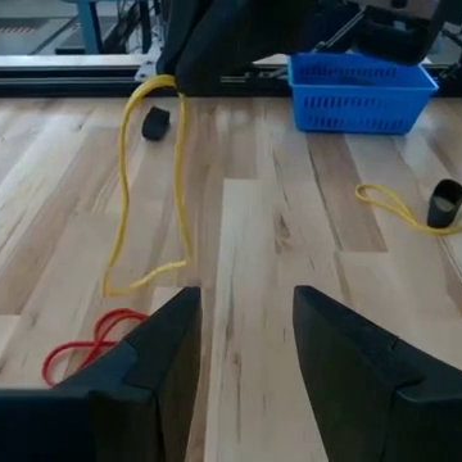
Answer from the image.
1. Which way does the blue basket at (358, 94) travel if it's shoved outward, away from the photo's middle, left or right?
Right
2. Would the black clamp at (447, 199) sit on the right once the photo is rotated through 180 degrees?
No
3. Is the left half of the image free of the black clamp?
Yes
